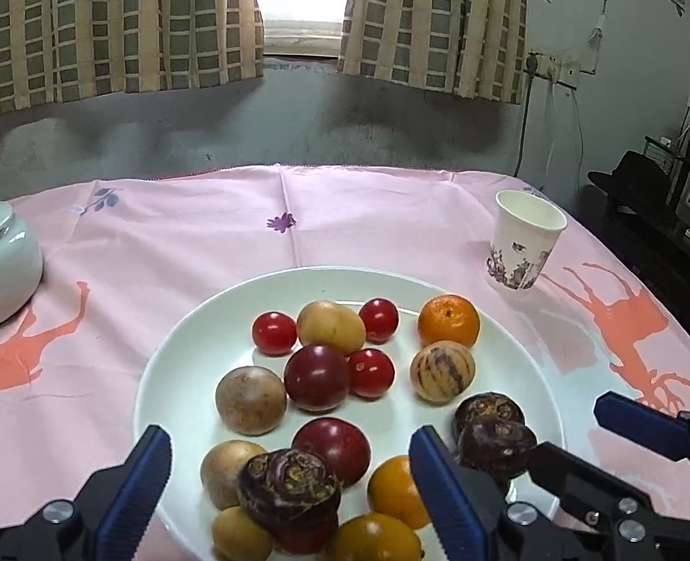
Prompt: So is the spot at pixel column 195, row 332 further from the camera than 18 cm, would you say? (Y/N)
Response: Y.

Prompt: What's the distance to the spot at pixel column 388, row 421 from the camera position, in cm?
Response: Approx. 24.6 cm.

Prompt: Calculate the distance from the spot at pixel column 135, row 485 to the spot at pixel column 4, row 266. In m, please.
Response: Approx. 0.296 m.

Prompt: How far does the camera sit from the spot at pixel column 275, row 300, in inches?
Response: Approx. 12.0 in.

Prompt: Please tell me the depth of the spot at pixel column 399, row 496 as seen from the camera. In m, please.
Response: Approx. 0.169 m.

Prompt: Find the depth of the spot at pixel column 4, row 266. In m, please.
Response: Approx. 0.254 m.

